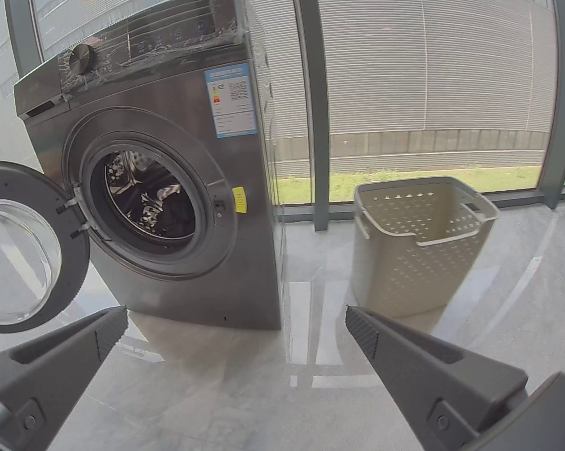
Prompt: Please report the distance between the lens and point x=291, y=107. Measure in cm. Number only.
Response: 89.0

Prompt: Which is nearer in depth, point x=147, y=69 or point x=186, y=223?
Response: point x=147, y=69

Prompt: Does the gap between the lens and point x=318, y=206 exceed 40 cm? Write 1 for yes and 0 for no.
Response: 1

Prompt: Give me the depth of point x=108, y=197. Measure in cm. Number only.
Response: 47.7

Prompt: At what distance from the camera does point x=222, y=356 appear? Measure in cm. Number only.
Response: 63.3

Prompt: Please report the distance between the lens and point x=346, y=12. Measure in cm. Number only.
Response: 63.6

